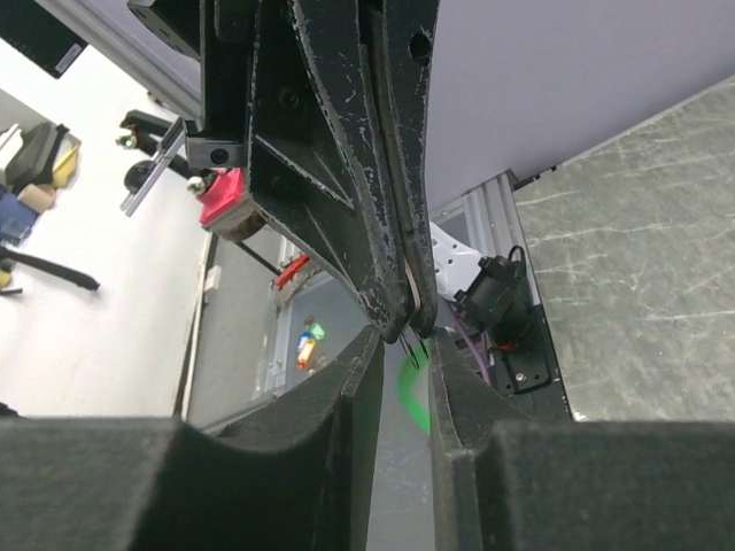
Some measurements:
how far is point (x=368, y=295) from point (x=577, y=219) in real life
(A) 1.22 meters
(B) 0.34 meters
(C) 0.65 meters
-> C
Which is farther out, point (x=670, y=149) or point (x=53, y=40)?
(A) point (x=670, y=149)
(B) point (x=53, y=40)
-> B
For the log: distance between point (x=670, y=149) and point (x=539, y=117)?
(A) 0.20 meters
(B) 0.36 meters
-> A
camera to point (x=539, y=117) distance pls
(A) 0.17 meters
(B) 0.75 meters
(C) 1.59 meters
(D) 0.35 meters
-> B
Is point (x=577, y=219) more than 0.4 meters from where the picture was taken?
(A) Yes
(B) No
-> A
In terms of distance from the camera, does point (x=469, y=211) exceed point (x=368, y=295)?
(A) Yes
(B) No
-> A
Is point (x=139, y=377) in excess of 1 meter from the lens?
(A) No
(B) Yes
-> B
